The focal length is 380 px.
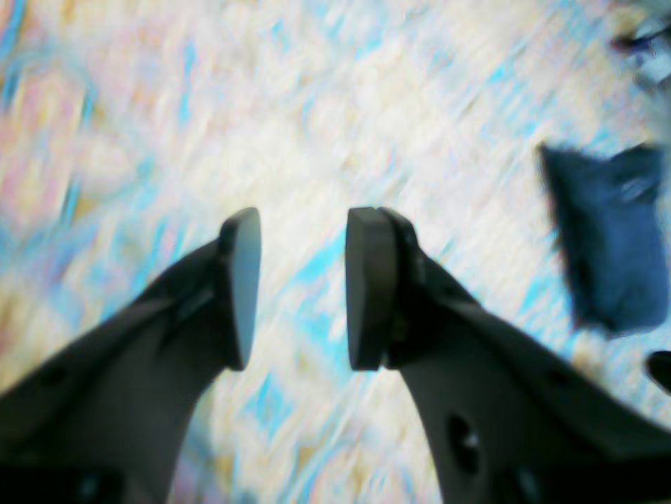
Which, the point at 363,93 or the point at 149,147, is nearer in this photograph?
the point at 149,147

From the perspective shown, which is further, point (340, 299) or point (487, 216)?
point (487, 216)

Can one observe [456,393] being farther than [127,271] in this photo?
No

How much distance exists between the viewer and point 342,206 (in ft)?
0.873

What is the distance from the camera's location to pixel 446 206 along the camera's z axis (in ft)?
1.096

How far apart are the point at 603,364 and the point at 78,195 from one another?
20.03 inches

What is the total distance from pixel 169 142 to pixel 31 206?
7.4 cm

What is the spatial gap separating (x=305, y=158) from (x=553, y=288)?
0.999 feet

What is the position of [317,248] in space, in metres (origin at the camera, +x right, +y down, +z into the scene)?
(-0.012, -0.002, 0.246)

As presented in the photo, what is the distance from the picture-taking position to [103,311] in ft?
0.553

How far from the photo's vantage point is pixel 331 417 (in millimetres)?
225

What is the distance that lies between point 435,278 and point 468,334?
19 mm

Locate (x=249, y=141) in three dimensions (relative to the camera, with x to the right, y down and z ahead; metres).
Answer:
(-0.055, -0.069, 0.236)

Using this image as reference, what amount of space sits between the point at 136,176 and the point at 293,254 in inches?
3.82

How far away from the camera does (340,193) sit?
26.7cm

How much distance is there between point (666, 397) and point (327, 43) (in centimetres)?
58.7

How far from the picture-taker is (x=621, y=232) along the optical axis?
0.448m

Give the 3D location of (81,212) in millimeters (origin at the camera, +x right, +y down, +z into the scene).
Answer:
(-121, -19, 174)

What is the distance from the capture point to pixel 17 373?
14.6 centimetres

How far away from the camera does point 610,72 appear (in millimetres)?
695

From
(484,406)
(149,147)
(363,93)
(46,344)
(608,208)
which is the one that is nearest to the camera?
(484,406)

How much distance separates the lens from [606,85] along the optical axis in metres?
0.664

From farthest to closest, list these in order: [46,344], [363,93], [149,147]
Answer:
1. [363,93]
2. [149,147]
3. [46,344]
